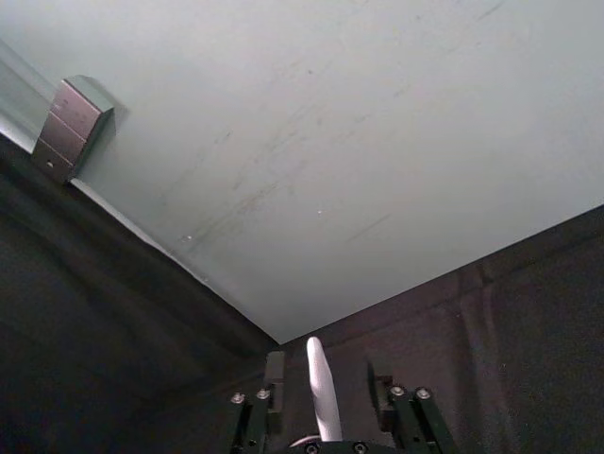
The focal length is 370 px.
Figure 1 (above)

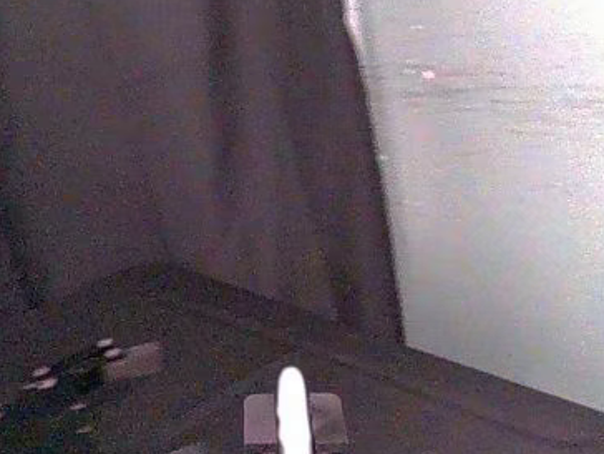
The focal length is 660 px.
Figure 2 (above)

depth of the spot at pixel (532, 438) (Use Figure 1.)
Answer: About 23.8cm from the camera.
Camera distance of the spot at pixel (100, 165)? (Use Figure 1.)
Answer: Somewhere near 84.1cm.
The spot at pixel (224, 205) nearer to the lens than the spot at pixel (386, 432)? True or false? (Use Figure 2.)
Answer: False.
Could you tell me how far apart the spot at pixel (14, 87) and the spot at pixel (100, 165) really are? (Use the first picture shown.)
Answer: Estimated: 21.5cm.
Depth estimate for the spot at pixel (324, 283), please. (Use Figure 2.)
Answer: The spot at pixel (324, 283) sits about 94.9cm away.
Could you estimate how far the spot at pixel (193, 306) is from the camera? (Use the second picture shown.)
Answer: Around 71.0cm.
